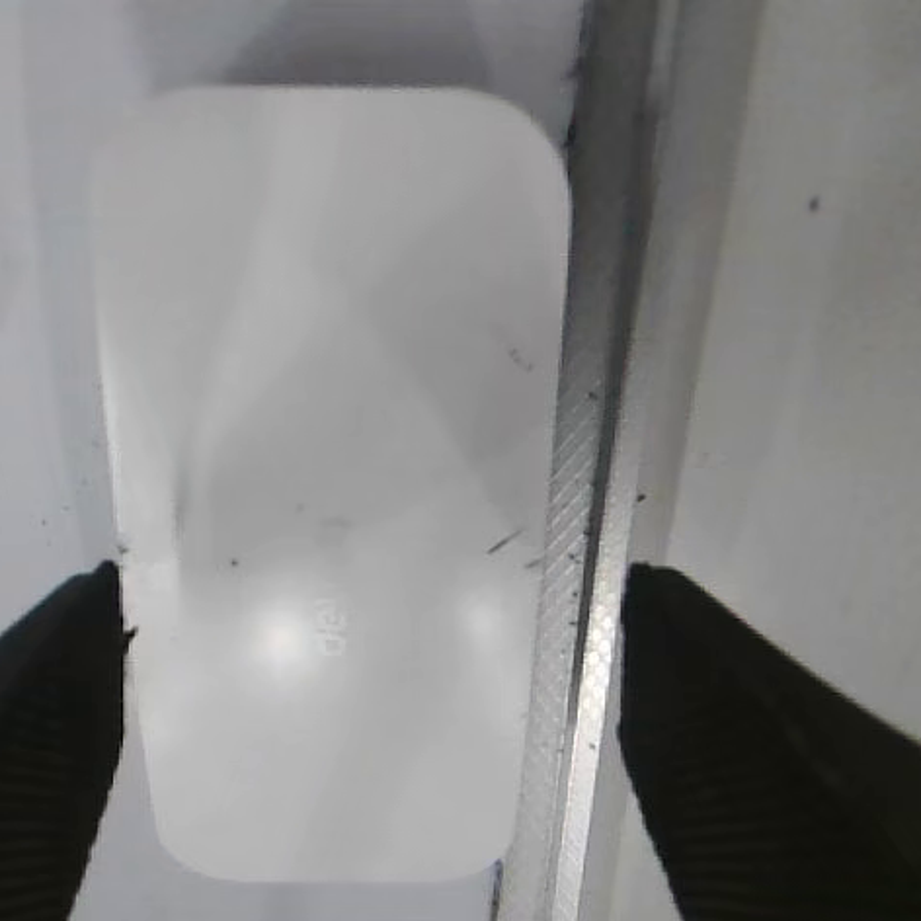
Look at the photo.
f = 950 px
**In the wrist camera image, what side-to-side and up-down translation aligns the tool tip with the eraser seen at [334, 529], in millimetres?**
4mm left, 6mm up

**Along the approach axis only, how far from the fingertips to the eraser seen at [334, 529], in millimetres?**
approx. 16mm

